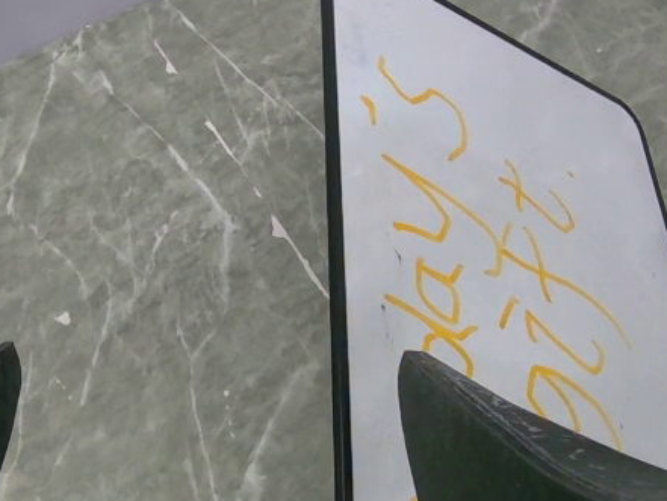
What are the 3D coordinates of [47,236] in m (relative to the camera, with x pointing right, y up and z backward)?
(-0.228, 0.012, -0.495)

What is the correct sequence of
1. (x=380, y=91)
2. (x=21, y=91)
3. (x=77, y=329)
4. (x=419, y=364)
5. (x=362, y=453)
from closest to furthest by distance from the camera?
(x=419, y=364) → (x=362, y=453) → (x=380, y=91) → (x=77, y=329) → (x=21, y=91)

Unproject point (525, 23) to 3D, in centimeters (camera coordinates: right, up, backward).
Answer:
(17.1, 20.5, -63.5)

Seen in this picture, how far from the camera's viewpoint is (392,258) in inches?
12.41

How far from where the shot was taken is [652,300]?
17.62 inches

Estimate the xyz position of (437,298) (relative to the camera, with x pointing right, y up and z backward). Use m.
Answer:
(0.048, -0.024, -0.323)

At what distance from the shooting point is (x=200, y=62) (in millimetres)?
591

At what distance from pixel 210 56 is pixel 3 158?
0.206 m

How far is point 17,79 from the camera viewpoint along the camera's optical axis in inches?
22.43

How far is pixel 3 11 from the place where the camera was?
544 mm

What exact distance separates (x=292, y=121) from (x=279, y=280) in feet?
0.494

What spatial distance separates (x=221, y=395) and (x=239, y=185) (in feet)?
0.577

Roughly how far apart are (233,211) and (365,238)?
0.231 metres

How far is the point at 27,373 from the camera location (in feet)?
1.449

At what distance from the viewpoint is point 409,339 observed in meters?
0.300

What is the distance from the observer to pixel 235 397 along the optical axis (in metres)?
0.447

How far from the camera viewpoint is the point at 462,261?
1.136ft

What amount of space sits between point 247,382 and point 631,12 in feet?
1.608

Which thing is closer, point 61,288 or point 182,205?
point 61,288

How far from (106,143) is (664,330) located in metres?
0.437

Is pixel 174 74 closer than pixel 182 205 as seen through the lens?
No

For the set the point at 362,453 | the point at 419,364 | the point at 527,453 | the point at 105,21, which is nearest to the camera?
the point at 527,453

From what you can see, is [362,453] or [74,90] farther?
[74,90]
